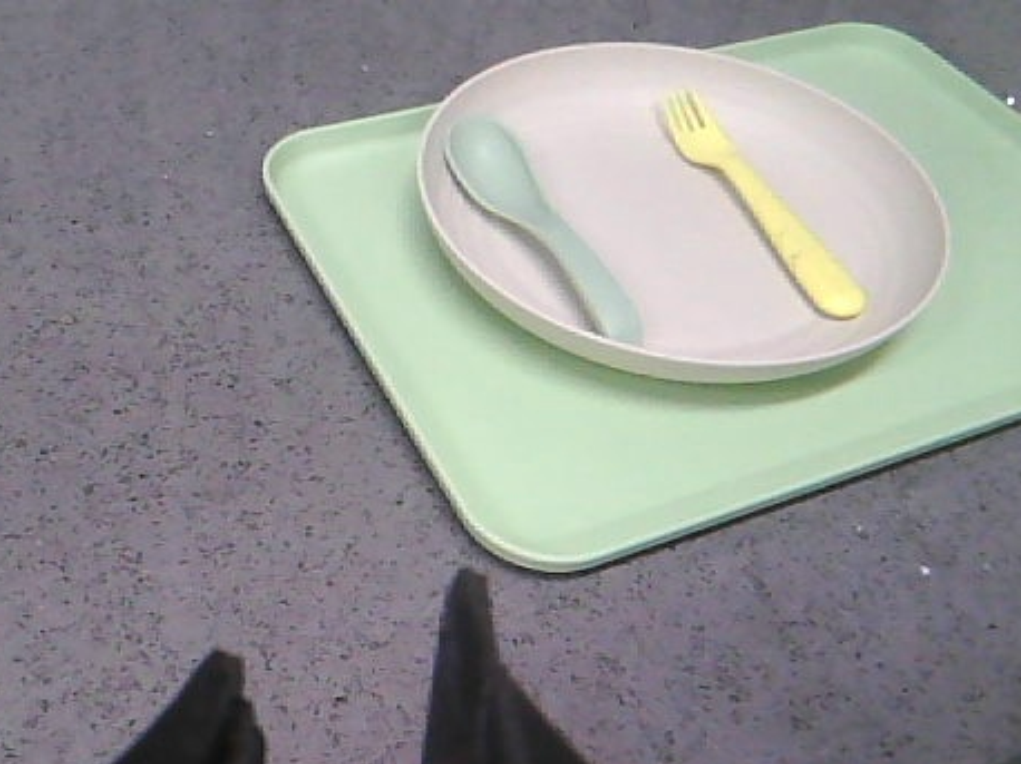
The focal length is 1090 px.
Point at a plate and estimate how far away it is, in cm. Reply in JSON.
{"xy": [725, 312], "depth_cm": 46.1}
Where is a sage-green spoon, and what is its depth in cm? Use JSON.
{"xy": [487, 161], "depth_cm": 49.5}
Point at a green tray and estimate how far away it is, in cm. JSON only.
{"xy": [571, 462], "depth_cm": 40.7}
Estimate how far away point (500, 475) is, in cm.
40.1
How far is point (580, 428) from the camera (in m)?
0.418
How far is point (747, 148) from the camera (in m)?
0.536
